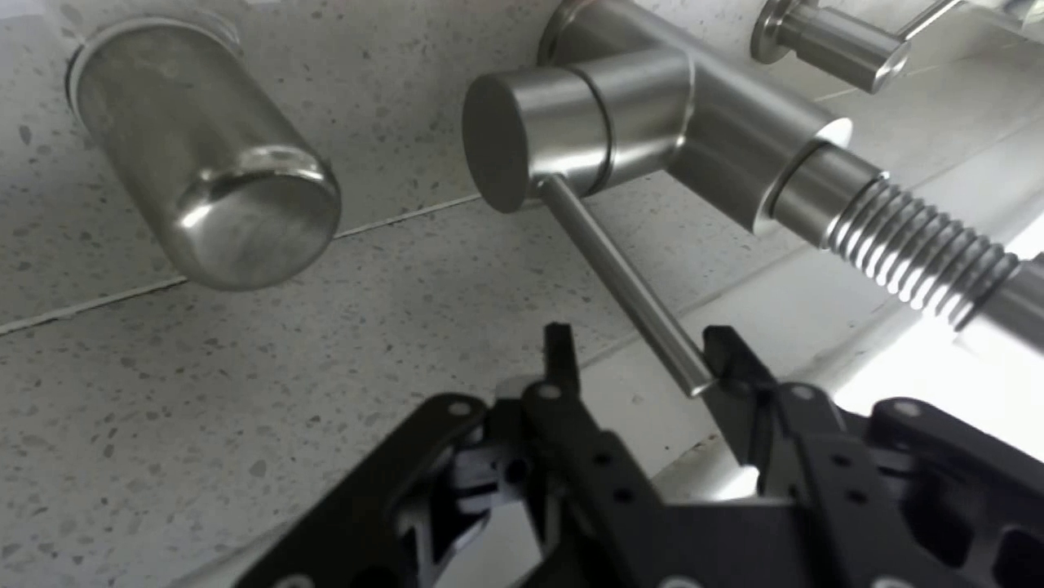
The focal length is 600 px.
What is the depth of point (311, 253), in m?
0.154
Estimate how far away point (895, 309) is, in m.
0.233
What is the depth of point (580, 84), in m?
0.186
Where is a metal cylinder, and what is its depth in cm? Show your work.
Position in the image: (212, 163)
Edges: (130, 196), (273, 103)
Size in pixels = sqrt((273 - 130)^2 + (196 - 103)^2) = 171 px
Actual size: about 3.9 cm
Distance from the camera = focal length * actual size / size in pixels = 600 * 3.9 / 171 = 13.7 cm
